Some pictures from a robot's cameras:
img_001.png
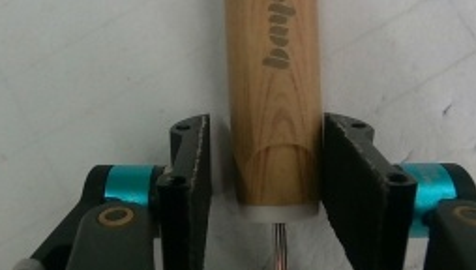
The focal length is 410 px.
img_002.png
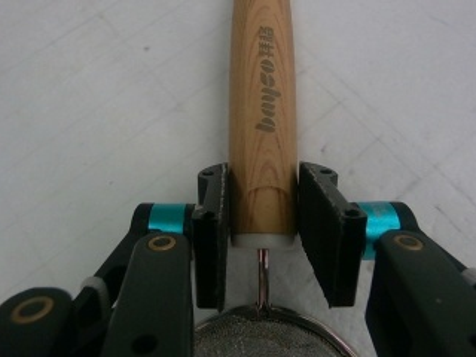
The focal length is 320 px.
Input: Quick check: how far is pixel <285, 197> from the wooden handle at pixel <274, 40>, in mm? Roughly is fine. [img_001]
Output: approximately 33 mm
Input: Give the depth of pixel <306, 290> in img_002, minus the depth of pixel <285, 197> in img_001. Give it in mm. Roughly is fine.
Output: 21 mm
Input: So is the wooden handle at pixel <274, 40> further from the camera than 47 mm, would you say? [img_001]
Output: yes
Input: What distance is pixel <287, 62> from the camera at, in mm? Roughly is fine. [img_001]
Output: approximately 86 mm
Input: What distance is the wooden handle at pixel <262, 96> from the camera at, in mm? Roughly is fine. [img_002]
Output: approximately 95 mm
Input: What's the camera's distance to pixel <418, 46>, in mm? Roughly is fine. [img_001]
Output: approximately 116 mm
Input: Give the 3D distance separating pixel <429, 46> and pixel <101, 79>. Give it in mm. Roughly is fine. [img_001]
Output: approximately 92 mm
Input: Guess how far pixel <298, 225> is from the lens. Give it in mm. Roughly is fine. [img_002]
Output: approximately 89 mm
